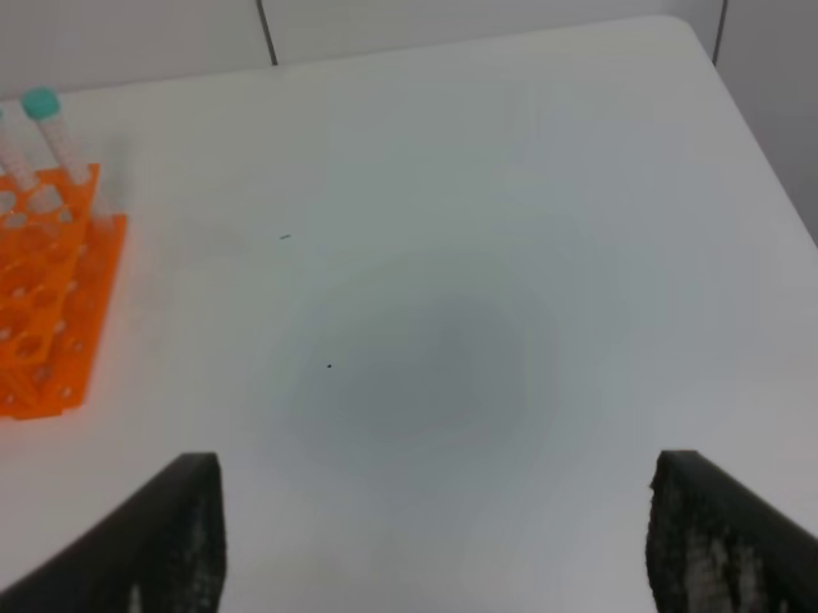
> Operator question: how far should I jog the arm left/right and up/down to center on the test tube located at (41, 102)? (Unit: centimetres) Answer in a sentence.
Shift it 22.3 centimetres left and 1.1 centimetres up.
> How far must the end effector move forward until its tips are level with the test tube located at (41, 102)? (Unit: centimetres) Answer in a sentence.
I'd say 38.4 centimetres.
